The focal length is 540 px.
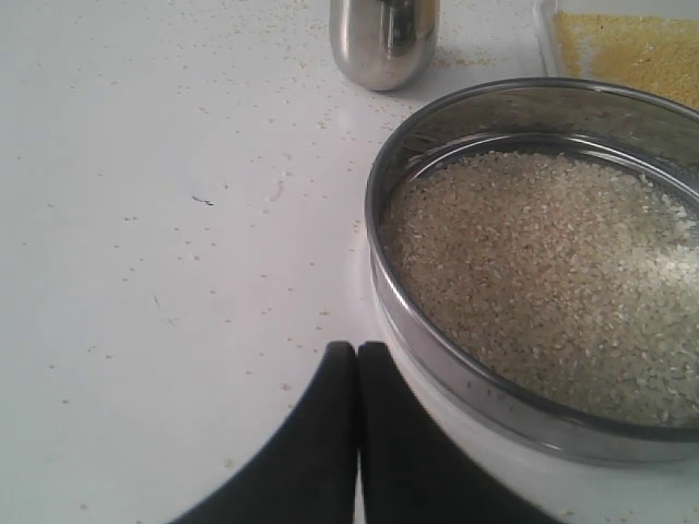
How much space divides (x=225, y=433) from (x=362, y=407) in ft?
0.496

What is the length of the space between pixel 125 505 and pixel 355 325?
11.8cm

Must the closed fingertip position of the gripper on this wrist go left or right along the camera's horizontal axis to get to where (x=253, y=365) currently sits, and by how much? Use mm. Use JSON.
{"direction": "left", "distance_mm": 44}

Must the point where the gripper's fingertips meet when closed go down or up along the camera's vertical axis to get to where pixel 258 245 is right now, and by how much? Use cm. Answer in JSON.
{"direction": "up", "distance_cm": 2.8}

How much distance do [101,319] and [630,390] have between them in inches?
9.51

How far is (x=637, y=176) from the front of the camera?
318 mm

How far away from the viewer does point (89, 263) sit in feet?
0.930

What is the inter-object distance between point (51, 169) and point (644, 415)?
13.46 inches

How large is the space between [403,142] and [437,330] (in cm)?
12.0

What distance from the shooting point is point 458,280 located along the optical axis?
0.264 m

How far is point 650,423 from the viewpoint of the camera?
0.221 m

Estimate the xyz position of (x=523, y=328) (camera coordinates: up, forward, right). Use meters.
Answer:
(-0.041, 0.247, 0.081)

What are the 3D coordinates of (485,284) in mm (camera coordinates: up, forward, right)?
(-23, 262, 67)

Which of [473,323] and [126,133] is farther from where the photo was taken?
[126,133]

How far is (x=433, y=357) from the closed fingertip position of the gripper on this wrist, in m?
0.101

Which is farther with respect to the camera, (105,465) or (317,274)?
(317,274)

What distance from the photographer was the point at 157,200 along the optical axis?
315 millimetres

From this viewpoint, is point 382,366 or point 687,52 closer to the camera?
point 382,366

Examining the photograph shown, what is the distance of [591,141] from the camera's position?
12.98 inches

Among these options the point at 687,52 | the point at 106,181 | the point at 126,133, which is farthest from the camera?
the point at 687,52

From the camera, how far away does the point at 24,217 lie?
0.305 m

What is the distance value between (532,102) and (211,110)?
211 millimetres

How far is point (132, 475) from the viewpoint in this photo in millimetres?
213

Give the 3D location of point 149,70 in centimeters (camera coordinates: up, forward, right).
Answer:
(12.6, 40.8, -14.9)

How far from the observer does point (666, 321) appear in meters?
0.253

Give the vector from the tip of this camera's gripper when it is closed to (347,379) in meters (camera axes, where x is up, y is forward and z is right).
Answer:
(0.006, -0.023, -0.002)

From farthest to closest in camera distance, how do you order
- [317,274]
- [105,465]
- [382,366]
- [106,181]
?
1. [106,181]
2. [317,274]
3. [105,465]
4. [382,366]
